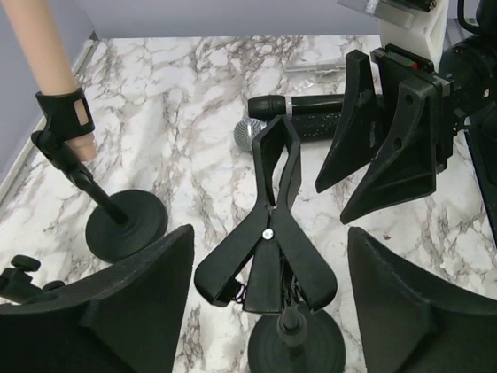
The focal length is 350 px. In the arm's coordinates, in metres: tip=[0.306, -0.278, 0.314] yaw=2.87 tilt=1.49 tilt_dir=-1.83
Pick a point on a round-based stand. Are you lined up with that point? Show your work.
Round-based stand: pixel (112, 242)
Where the gripper would land if lowered vertically: (270, 235)
Gap right in the picture: about -0.249 m
Gap up in the picture: about 0.139 m (measured parallel to the ground, though from here the point appears below the landing spot)
Picture right, in the arm's axes = (cos(yaw), sin(yaw)) = (cos(2.87), sin(2.87)) = (-0.963, 0.268)
Picture up, in the arm's axes = (-sin(yaw), cos(yaw)) = (-0.268, -0.963)
Move = gap right * picture right + gap up * picture up = -0.249 * (-0.963, 0.268) + 0.139 * (-0.268, -0.963) = (0.203, -0.201) m
Goal = tip + move = (0.306, -0.278) + (0.203, -0.201) = (0.509, -0.479) m
Distance to move = sqrt(0.203^2 + (-0.201)^2) = 0.286 m
Lined up (within 0.02 m)? 0.286 >= 0.02, so no
